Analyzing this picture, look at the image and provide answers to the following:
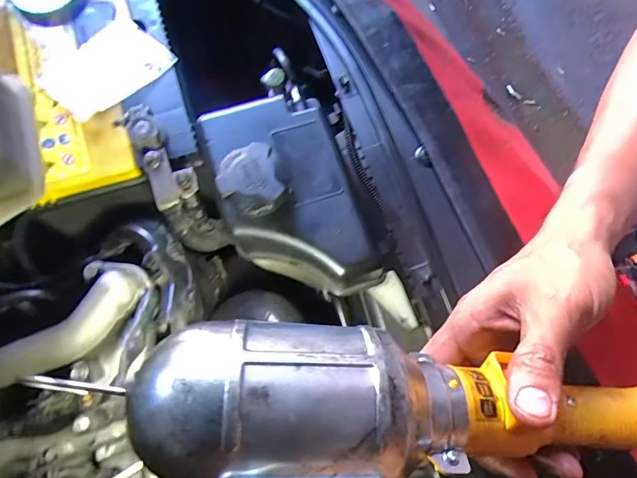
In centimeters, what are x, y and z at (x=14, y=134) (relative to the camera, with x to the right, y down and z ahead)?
(-16.3, -5.6, 23.0)

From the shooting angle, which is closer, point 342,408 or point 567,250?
point 342,408

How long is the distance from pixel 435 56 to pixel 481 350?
246mm

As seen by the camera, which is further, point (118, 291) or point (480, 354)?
point (118, 291)

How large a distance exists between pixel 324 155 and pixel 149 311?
19.8 centimetres

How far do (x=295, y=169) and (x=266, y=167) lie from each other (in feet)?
0.107

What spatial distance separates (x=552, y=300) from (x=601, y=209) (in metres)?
0.084

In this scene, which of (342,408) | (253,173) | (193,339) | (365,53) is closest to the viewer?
(342,408)

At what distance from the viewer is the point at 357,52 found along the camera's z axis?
0.348 m

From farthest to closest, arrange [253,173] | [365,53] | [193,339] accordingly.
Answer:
[365,53]
[253,173]
[193,339]

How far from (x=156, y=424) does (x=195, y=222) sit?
0.762 ft

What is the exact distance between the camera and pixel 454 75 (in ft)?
1.179

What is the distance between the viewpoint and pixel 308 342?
7.89 inches

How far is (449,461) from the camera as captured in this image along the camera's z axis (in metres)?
0.203

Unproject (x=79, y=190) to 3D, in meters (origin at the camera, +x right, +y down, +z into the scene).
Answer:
(-0.214, -0.044, 0.385)

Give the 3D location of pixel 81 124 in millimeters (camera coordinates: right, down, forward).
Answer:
(-206, -99, 372)

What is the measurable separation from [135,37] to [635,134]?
41.9cm

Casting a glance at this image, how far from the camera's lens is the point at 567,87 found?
1.690 meters

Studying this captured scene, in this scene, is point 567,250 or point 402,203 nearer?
point 567,250

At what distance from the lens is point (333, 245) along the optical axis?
314 mm

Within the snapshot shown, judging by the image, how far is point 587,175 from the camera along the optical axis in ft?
0.938

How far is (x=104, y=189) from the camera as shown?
15.48 inches

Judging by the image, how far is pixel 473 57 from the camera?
5.688ft
